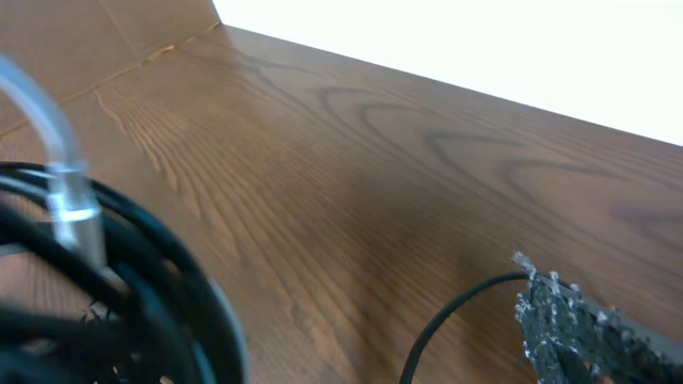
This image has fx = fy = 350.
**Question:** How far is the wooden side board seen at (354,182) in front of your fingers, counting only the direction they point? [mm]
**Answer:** 275 mm

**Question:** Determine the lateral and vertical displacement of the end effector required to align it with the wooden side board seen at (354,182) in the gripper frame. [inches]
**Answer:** 0.6 in to the right, then 3.1 in down

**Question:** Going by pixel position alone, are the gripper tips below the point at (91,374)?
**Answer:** no

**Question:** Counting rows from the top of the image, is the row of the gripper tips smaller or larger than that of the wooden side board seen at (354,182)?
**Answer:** larger

